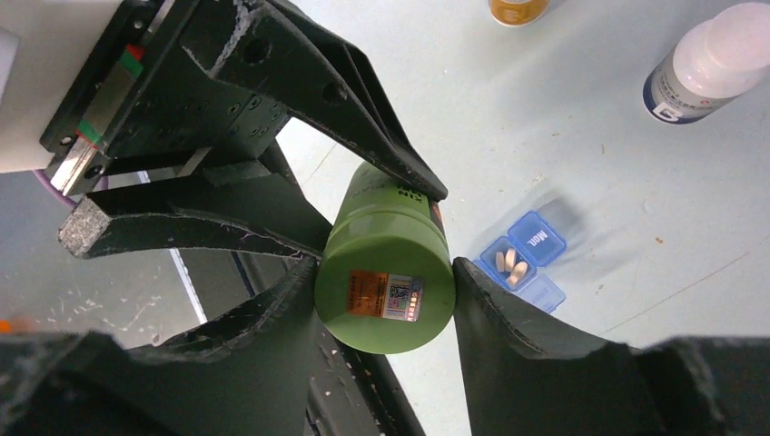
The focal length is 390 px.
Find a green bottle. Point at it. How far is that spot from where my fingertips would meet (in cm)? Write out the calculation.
Where the fingertips would meet: pixel (386, 264), depth: about 14.9 cm
Green bottle: pixel (386, 292), depth: about 13.1 cm
Forward = object depth - fingertip depth = 13.1 - 14.9 = -1.8 cm
Right of the fingertips: about 0.0 cm
Down from the fingertips: about 0.7 cm
Straight-line distance = sqrt(forward^2 + right^2 + down^2) = sqrt((-1.8)^2 + 0.0^2 + 0.7^2) = 1.9 cm
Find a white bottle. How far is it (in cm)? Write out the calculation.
Location: (712, 68)
Edges: (692, 30), (733, 97)
Size in the image = sqrt((733 - 692)^2 + (97 - 30)^2) = 79 px
Actual size: about 4.7 cm
Distance from the camera = focal length * actual size / size in the image = 390 * 4.7 / 79 = 23.2 cm
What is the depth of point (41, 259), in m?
0.47
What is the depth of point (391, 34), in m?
0.36
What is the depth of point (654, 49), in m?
0.30
